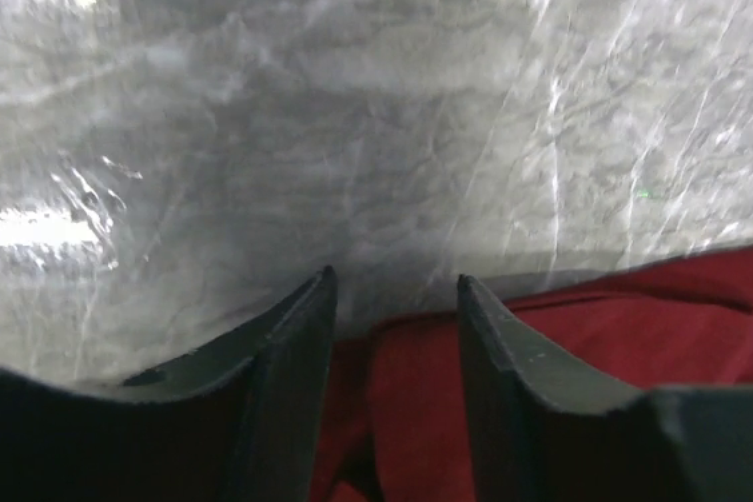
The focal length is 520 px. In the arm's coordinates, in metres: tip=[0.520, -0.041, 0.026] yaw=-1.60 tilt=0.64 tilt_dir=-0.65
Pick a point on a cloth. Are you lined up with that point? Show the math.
Cloth: pixel (748, 315)
Going straight down, the gripper lands at: (382, 268)
Error right in the image ≈ 0.156 m
Error up in the image ≈ -0.044 m
Image right, in the arm's axes = (cos(yaw), sin(yaw)) = (cos(-1.60), sin(-1.60)) = (-0.029, -1.000)
Image up, in the arm's axes = (-sin(yaw), cos(yaw)) = (1.000, -0.029)
Move = error right × image right + error up × image up = 0.156 × (-0.029, -1.000) + (-0.044) × (1.000, -0.029) = (-0.049, -0.155) m
Target = tip + move = (0.520, -0.041) + (-0.049, -0.155) = (0.471, -0.196) m
Length of the move = √((-0.049)² + (-0.155)²) = 0.163 m
Lined up (within 0.02 m)? 0.163 ≥ 0.02, so no
